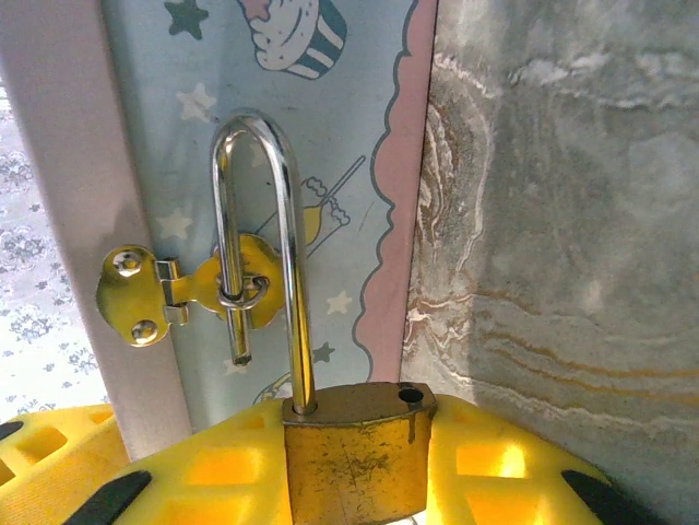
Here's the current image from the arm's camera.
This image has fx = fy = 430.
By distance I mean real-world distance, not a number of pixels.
Q1. Compute the norm of the vector from the point at <497, 101> to the point at <84, 236>. Use a full sentence.
A1. Taking depth into account, the point at <497, 101> and the point at <84, 236> are 7.6 cm apart.

Q2. Depth-wise, which is further back, the point at <450, 329> or the point at <279, 151>? Use a full sentence.
A2. Comparing the point at <450, 329> with the point at <279, 151>, the object at greater depth is the point at <450, 329>.

Q3. please estimate depth for the point at <228, 434>
Use a full sentence.
A3. Relative to the camera, the point at <228, 434> sits at a depth of 7.6 cm.

Q4. For this image, is the point at <193, 182> less than 3.5 cm away from the camera?
A4. Nope

Q5. Depth to the point at <84, 236>, please. Use a full sentence.
A5. Relative to the camera, the point at <84, 236> sits at a depth of 7.7 cm.

